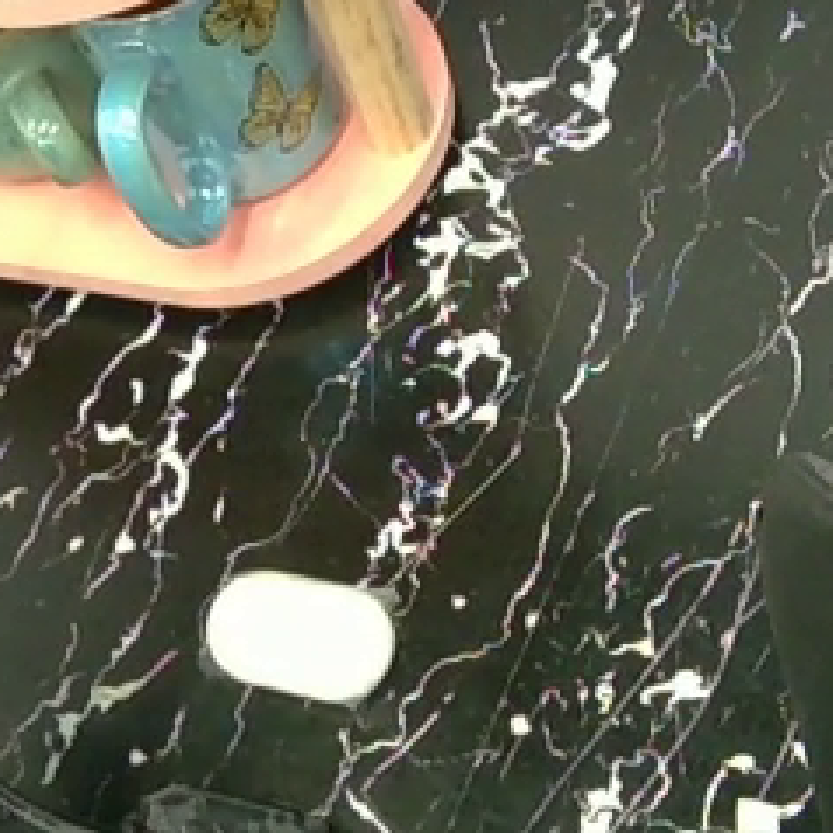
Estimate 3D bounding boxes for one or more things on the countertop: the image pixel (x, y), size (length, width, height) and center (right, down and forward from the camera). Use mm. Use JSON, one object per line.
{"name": "white oval object", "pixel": [299, 635], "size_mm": [67, 39, 22], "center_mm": [-40, 77, 484]}

